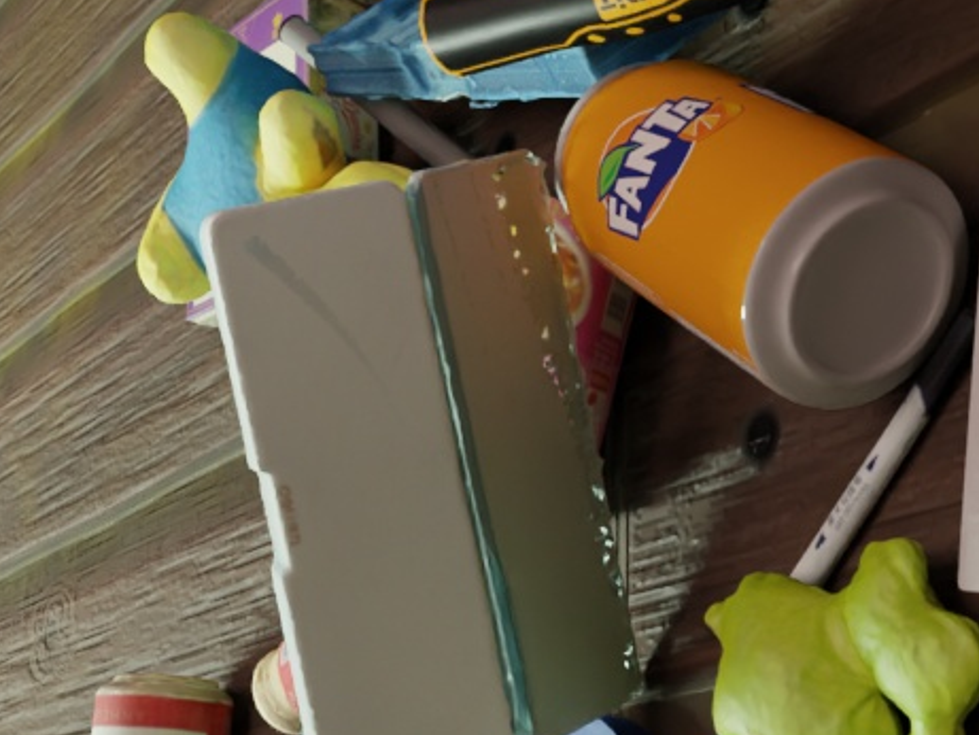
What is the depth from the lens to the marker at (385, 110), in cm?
87.6
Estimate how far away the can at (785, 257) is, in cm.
62.1
